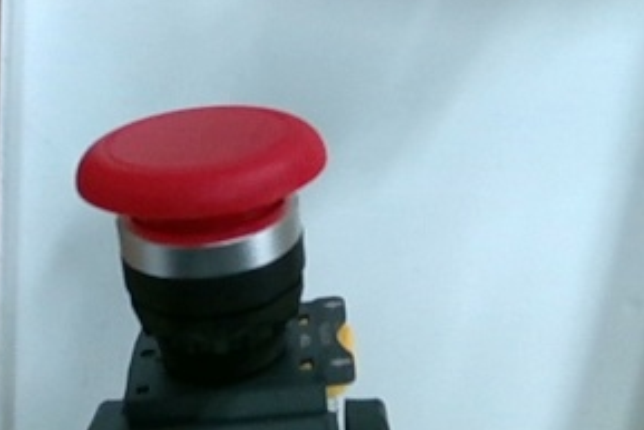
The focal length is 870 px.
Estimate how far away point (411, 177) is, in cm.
23.7
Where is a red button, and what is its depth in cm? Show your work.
Location: (199, 177)
Endpoints: (76, 176), (315, 176)
Size in the image = 315 - 76 = 239 px
Actual size: about 3.7 cm
Depth = focal length * actual size / size in the image = 870 * 3.7 / 239 = 13.5 cm
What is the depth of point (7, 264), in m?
0.215
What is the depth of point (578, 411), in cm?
27.8
